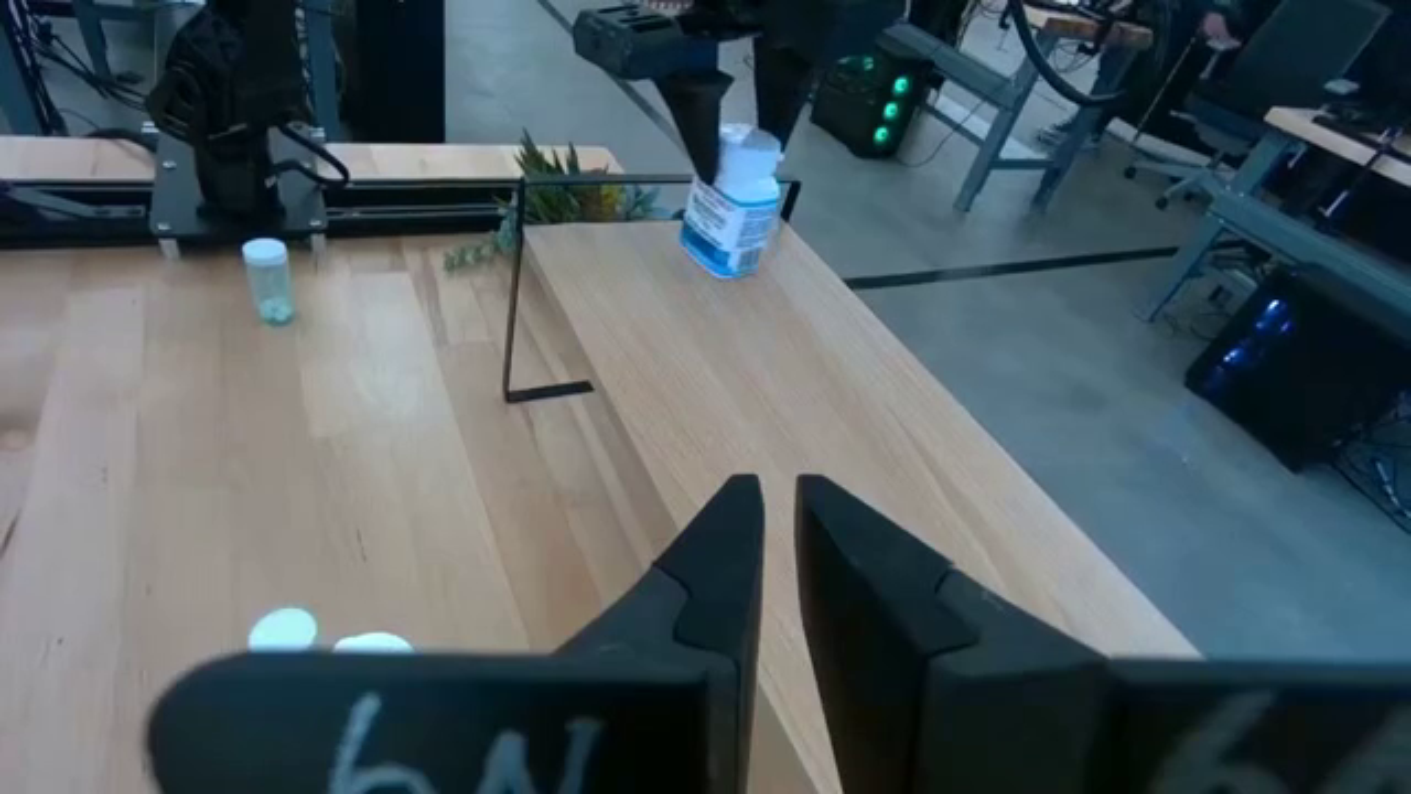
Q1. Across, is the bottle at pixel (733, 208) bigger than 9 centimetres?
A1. No.

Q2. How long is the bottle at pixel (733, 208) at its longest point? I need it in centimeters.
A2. About 9.0 centimetres, I think.

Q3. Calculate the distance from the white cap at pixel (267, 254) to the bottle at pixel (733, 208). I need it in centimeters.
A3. Approximately 34.0 centimetres.

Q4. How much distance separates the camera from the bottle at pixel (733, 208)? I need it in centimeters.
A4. 43.2 centimetres.

